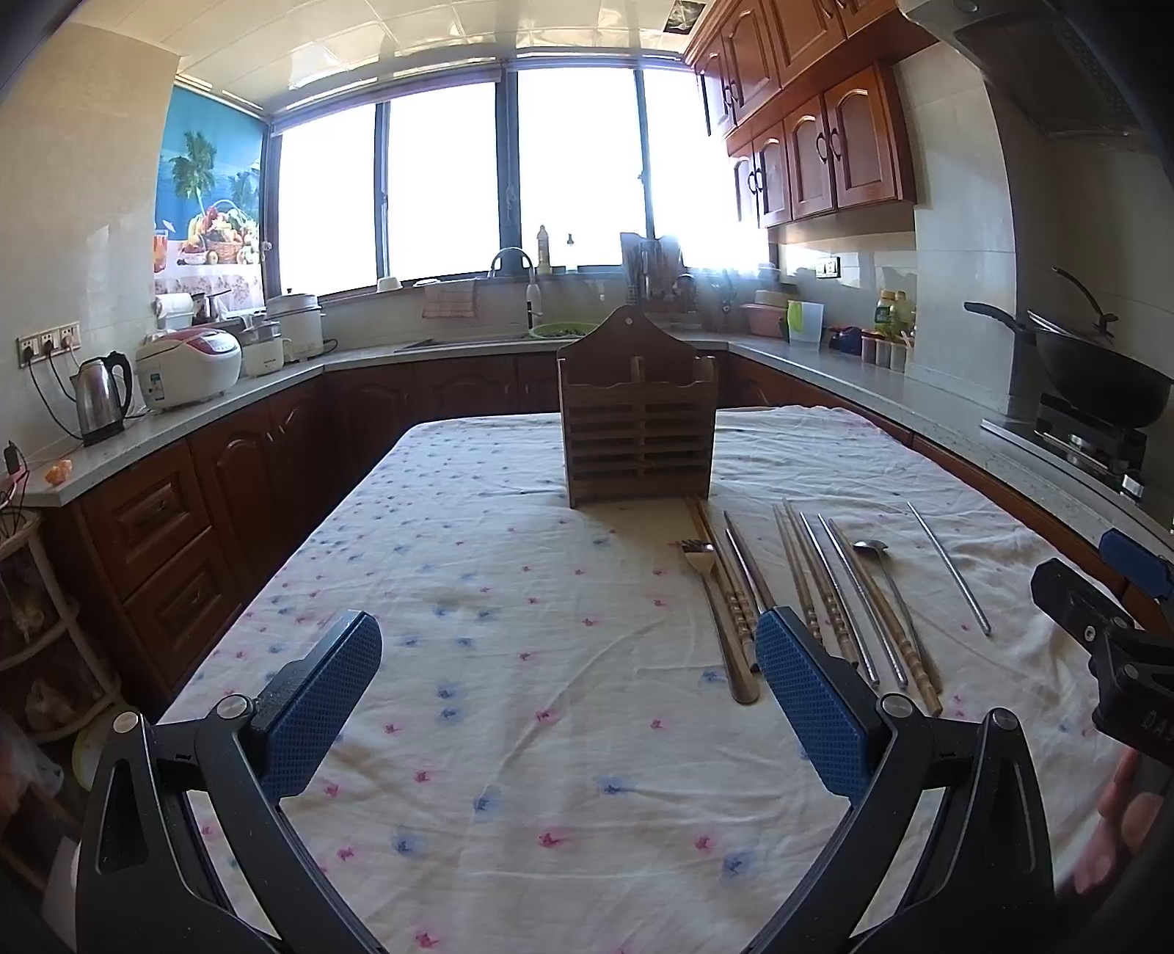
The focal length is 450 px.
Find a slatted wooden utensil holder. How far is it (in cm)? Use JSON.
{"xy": [637, 392], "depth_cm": 39.4}
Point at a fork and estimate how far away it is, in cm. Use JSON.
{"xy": [698, 551], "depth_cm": 34.2}
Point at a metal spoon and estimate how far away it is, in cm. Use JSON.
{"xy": [874, 548], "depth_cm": 31.7}
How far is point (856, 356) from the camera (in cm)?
124.1
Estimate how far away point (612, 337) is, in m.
0.436
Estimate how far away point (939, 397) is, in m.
0.677
